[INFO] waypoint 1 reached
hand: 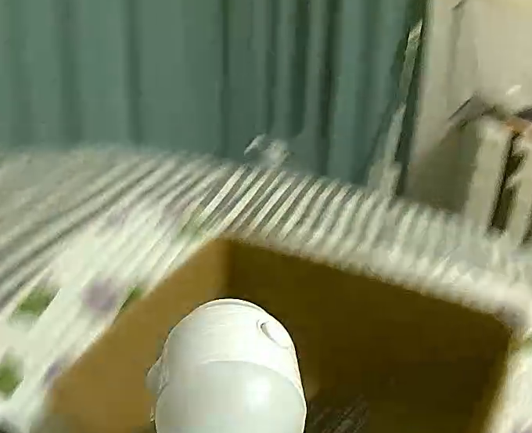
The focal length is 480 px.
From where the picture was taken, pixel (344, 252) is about 50.9 centimeters away.
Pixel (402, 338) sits 32.4 centimeters from the camera.
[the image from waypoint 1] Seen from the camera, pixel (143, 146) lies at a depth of 179.4 centimeters.
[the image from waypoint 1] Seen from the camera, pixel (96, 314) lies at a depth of 41.0 centimeters.
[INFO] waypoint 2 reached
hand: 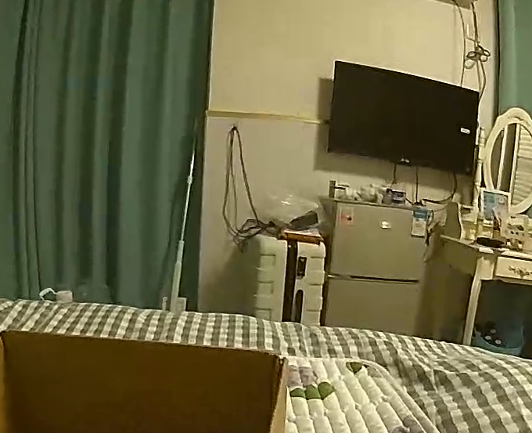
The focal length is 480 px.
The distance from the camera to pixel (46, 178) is 220.5 centimeters.
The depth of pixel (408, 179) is 225.9 centimeters.
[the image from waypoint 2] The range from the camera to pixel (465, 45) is 227.0 centimeters.
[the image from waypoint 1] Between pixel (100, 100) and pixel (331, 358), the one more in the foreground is pixel (331, 358).
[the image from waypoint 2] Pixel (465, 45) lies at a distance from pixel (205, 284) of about 181.7 centimeters.
